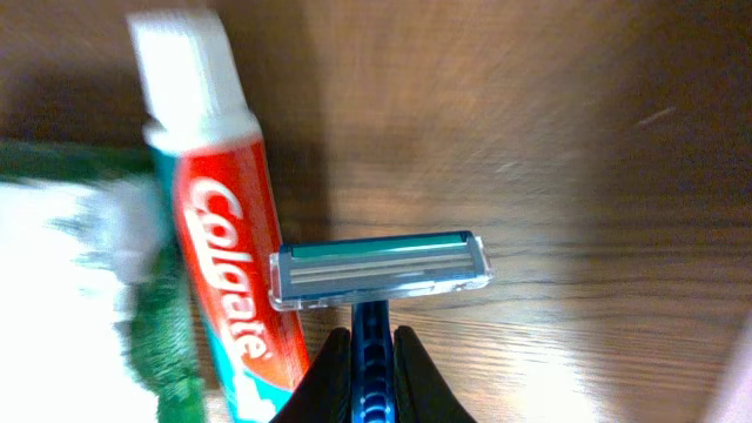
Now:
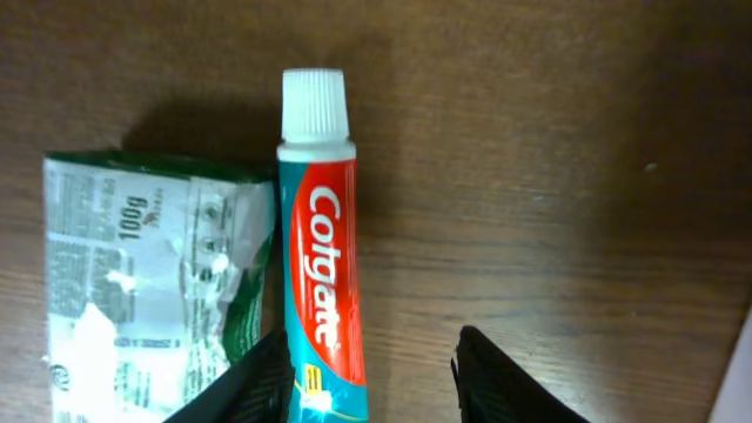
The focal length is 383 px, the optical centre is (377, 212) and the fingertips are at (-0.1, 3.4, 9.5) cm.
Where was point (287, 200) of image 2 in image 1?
[171, 198]
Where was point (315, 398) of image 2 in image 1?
[254, 409]
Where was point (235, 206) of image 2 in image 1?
[101, 212]
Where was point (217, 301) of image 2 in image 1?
[114, 322]
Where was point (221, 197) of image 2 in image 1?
[78, 204]
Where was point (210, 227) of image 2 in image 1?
[75, 240]
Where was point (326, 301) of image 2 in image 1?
[241, 310]
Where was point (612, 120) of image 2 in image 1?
[603, 56]
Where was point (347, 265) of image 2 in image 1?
[262, 270]
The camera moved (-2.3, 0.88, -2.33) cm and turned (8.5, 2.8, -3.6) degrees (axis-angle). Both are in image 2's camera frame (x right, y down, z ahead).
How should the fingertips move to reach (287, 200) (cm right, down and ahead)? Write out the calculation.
In image 1: (171, 198)
Lens distortion: small
With the camera's turn undone = (171, 198) rotated by (-8.5, -2.8, 3.6) degrees = (145, 241)
Shift in x = 145 - 287 = -142 px
Pixels from centre = 145 - 377 = -232 px
Depth = (focal length * move right - pixels from centre * move ahead) / shift = (383 * (-2.3) - (-232) * (-2.33)) / (-142) = (-880.9 - 540.56) / (-142) = -1421.46 / (-142) = 10.0 cm
Right of the camera = (x - centre x) * depth / focal length = (287 - 377) * 10.0 / 383 = -2.3 cm
Down from the camera = (y - centre y) * depth / focal length = (200 - 212) * 10.0 / 383 = -0.3 cm
Offset = (right, down, depth) - fingertips = (-2.3, -0.3, 10.0) - (-0.1, 3.4, 9.5) = (-2.2, -3.7, 0.5) cm
Would closing now pinch that exact spot? no
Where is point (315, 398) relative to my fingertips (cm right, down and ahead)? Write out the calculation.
In image 1: (254, 409)
Lens distortion: small
With the camera's turn undone = (254, 409) rotated by (-8.5, -2.8, 3.6) degrees = (205, 482)
Shift in x = 205 - 315 = -110 px
Pixels from centre = 205 - 377 = -172 px
Depth = (focal length * move right - pixels from centre * move ahead) / shift = (383 * (-2.3) - (-172) * (-2.33)) / (-110) = (-880.9 - 400.76) / (-110) = -1281.66 / (-110) = 11.7 cm
Right of the camera = (x - centre x) * depth / focal length = (315 - 377) * 11.7 / 383 = -1.9 cm
Down from the camera = (y - centre y) * depth / focal length = (398 - 212) * 11.7 / 383 = 5.7 cm
Offset = (right, down, depth) - fingertips = (-1.9, 5.7, 11.7) - (-0.1, 3.4, 9.5) = (-1.8, 2.3, 2.2) cm
Would closing now pinch that exact spot? no
